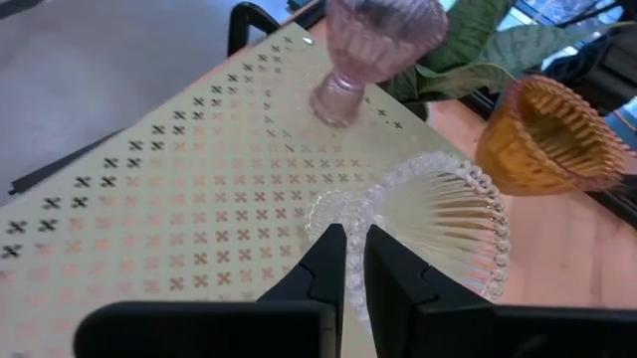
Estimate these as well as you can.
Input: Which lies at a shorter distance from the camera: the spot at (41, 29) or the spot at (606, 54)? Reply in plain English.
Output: The spot at (606, 54) is closer to the camera.
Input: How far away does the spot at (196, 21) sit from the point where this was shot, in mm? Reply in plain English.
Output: It's about 1490 mm away.
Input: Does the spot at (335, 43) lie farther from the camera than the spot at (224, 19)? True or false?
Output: False
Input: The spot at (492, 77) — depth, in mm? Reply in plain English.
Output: Depth: 211 mm.
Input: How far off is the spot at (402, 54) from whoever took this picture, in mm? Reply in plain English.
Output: Around 167 mm.
